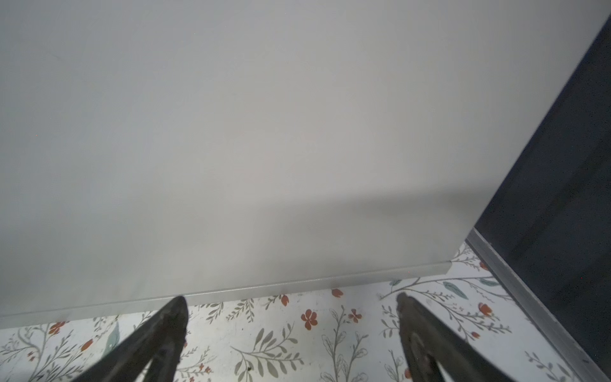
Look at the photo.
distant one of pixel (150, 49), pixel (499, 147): pixel (499, 147)
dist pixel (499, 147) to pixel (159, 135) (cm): 21.7
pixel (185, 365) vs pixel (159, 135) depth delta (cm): 7.2
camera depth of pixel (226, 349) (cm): 20.0
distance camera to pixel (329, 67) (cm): 10.7
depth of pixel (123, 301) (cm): 21.8
